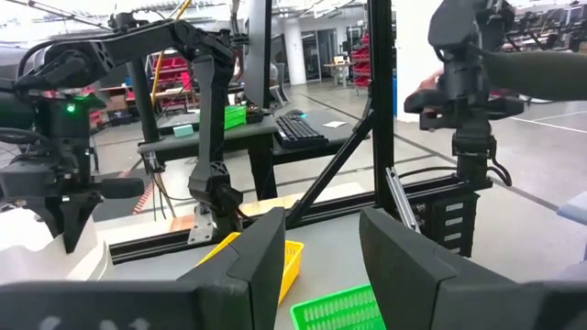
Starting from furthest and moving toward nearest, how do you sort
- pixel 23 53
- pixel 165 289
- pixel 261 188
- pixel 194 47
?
pixel 261 188 → pixel 194 47 → pixel 23 53 → pixel 165 289

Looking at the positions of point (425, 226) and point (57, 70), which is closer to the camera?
point (57, 70)

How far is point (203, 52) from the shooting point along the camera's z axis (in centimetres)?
52.7

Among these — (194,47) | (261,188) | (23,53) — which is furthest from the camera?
(261,188)

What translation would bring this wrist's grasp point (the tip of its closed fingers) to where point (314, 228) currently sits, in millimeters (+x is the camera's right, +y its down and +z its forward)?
(29, 114, 545)

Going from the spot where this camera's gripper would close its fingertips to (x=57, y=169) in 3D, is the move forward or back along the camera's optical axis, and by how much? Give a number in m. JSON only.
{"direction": "forward", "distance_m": 0.245}

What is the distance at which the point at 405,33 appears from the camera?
11.621 feet

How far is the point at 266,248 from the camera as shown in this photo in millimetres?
72

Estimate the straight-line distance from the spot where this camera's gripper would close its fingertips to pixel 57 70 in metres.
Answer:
0.420

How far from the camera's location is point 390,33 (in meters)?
0.577

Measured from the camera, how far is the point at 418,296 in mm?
65

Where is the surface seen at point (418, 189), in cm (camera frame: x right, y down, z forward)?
(31.8, 5.5, 77.0)

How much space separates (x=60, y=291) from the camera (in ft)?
0.113

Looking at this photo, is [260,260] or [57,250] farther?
[57,250]

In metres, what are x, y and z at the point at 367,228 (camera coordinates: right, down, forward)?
(0.023, 0.020, 0.096)

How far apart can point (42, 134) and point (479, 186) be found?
0.863 meters

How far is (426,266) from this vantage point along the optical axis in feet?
0.208

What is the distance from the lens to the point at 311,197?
0.661 meters

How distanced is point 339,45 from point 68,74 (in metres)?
4.786

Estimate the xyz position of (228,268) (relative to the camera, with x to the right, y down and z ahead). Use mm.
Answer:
(-14, 21, 62)

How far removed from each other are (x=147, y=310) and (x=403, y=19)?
4.105m

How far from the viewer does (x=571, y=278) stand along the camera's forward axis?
66.7 cm

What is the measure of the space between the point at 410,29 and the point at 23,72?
3.902 m

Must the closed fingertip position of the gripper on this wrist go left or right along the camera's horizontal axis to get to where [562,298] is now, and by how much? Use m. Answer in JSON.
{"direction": "right", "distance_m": 0.021}

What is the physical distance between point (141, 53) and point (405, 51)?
3749mm

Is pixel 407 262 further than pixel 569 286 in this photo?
Yes
